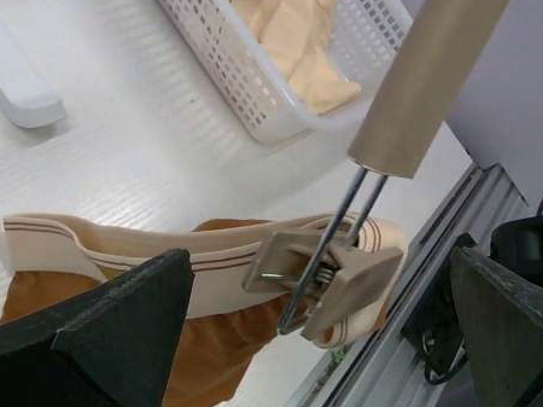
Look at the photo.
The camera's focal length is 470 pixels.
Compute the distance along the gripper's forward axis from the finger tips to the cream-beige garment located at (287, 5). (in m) To be level with the cream-beige garment located at (287, 5), the gripper must still advance 0.395m.
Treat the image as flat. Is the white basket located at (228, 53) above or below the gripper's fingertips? The white basket located at (228, 53) appears above the gripper's fingertips in the image.
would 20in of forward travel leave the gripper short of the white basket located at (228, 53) No.
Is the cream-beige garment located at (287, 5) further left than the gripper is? Yes.
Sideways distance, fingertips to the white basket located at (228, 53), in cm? The off-center distance of the white basket located at (228, 53) from the gripper centerline is 8.8cm to the left.
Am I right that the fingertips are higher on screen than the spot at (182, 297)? Yes.
